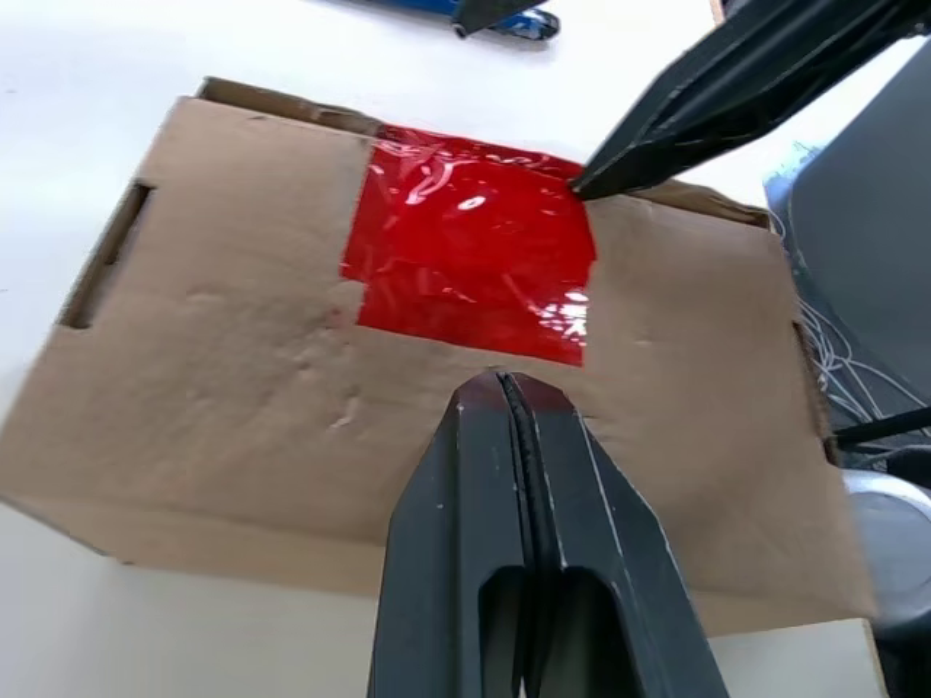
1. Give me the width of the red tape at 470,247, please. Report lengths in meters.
0.049 meters
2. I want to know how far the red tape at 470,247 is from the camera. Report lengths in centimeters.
11.6 centimeters
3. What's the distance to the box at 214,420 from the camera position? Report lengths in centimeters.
8.9 centimeters
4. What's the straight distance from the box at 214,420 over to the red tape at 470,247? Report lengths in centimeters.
5.8 centimeters
